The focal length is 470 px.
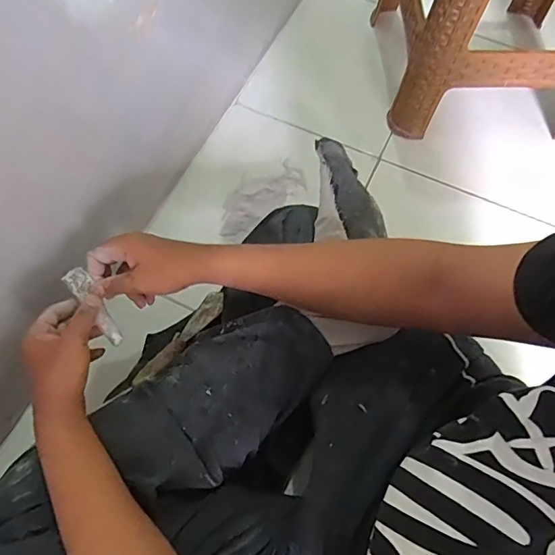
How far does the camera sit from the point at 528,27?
1009mm

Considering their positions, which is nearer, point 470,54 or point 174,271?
point 174,271

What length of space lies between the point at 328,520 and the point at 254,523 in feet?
0.237

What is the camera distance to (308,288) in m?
0.491

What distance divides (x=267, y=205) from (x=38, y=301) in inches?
14.82

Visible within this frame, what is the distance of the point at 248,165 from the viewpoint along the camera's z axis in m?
0.837

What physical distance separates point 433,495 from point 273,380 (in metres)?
0.206

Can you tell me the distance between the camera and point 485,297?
412 mm

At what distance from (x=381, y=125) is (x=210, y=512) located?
2.345ft

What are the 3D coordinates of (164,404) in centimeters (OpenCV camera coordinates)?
(-11.4, 12.8, 47.5)

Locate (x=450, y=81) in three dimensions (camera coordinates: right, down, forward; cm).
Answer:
(28.0, -31.7, 76.1)

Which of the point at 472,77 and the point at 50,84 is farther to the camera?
the point at 472,77

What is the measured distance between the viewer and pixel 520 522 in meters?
0.273

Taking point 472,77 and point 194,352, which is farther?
point 472,77

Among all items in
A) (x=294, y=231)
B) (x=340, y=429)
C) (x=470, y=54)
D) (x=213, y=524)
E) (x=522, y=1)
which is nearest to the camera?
(x=213, y=524)

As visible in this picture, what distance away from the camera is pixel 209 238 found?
2.542ft

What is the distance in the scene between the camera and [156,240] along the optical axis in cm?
52.7

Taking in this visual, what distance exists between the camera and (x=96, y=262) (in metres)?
0.522

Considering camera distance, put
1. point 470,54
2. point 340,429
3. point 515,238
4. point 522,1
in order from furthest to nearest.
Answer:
point 522,1
point 515,238
point 470,54
point 340,429

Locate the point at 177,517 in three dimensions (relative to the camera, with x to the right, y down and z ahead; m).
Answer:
(-0.093, 0.223, 0.438)

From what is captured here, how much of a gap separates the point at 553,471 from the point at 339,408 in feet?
0.847

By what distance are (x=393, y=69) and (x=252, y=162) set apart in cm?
41.8

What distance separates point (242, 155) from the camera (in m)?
0.843
